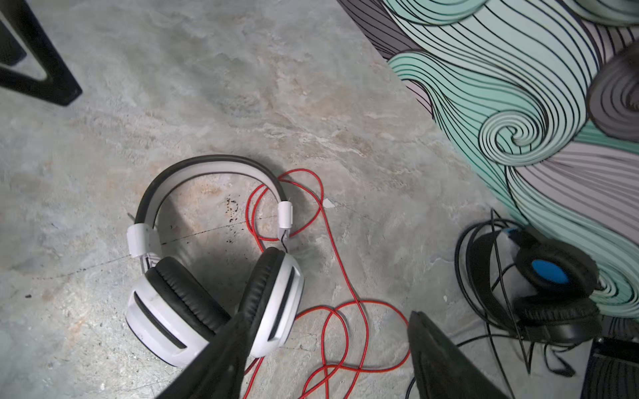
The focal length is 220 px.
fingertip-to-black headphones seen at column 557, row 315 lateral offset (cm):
right: 35.3
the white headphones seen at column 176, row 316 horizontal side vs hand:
left
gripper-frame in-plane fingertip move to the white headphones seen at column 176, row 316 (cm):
left: 12.1 / down: 7.5
